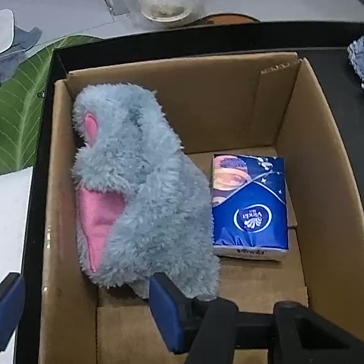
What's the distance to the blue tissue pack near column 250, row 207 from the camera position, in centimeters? The blue tissue pack near column 250, row 207 has a depth from the camera of 24.0 cm.
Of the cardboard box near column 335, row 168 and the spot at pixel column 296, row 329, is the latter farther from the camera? no
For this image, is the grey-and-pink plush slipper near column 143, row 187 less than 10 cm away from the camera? no
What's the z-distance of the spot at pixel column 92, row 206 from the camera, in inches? The distance from the camera to the spot at pixel column 92, row 206 is 7.6 in.
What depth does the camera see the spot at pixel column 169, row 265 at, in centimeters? The spot at pixel column 169, row 265 appears at a camera distance of 19.7 cm.
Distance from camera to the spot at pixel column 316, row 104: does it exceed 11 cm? yes
